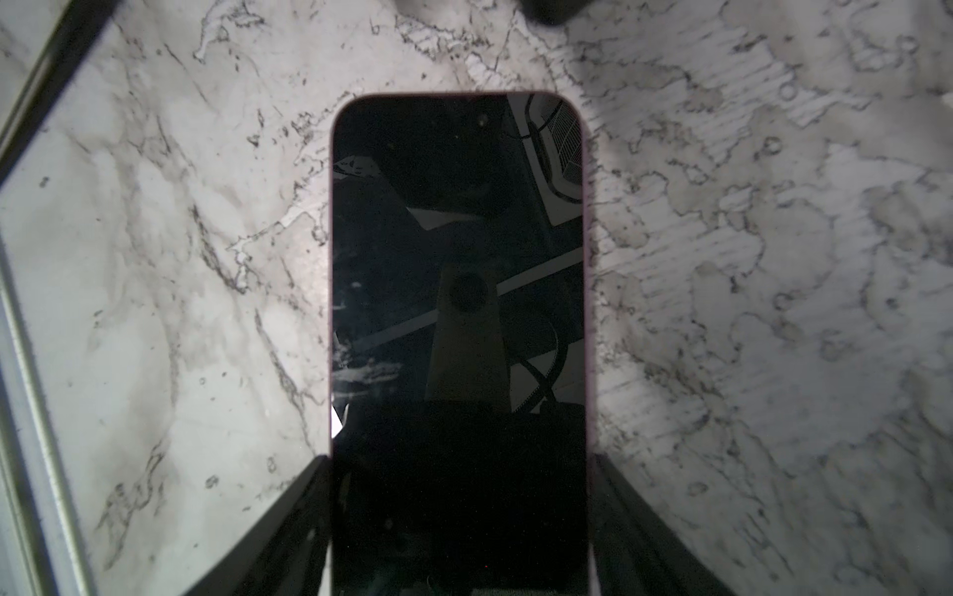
- TCP line-up move for the phone at (x=444, y=371): 0.4 centimetres to the left / 2.6 centimetres up.
